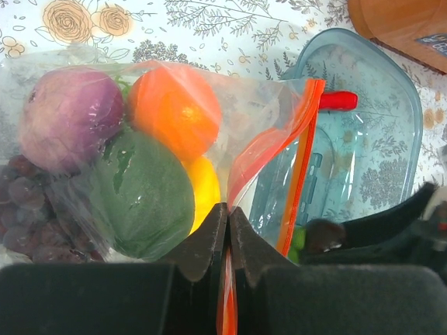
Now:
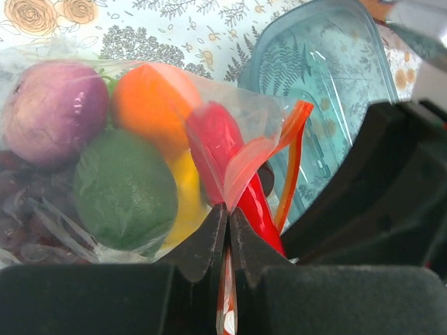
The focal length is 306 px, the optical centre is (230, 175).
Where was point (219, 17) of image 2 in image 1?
[251, 40]
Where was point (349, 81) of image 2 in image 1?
[376, 115]
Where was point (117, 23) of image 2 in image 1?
[150, 38]
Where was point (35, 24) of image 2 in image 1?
[70, 32]
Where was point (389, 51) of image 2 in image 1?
[420, 89]
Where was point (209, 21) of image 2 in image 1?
[242, 43]
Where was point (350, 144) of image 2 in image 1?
[369, 180]
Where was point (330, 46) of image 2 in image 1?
[360, 79]
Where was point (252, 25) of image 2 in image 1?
[284, 51]
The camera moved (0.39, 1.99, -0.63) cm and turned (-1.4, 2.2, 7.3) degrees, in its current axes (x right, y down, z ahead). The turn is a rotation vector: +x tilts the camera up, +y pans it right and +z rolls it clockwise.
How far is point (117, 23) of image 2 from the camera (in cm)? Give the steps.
In image 1: (150, 38)
Lens distortion: small
Corrected for the turn = (150, 38) rotated by (1.4, -2.2, -7.3) degrees = (119, 40)
Parallax in y = 40 − 23 = 17 px
Pixels from centre = 40 − 175 = -135 px
Depth = (focal length × move down − pixels from centre × move ahead) ÷ parallax = (306 × 1.99 − (-135) × (-0.63)) ÷ 17 = (608.94 − 85.05) ÷ 17 = 523.89 ÷ 17 = 30.8 cm
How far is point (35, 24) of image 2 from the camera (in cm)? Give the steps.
In image 1: (70, 32)
Lens distortion: small
Corrected for the turn = (70, 32) rotated by (1.4, -2.2, -7.3) degrees = (35, 43)
Parallax in y = 43 − 24 = 19 px
Pixels from centre = 43 − 175 = -132 px
Depth = (focal length × move down − pixels from centre × move ahead) ÷ parallax = (306 × 1.99 − (-132) × (-0.63)) ÷ 19 = (608.94 − 83.16) ÷ 19 = 525.78 ÷ 19 = 27.7 cm
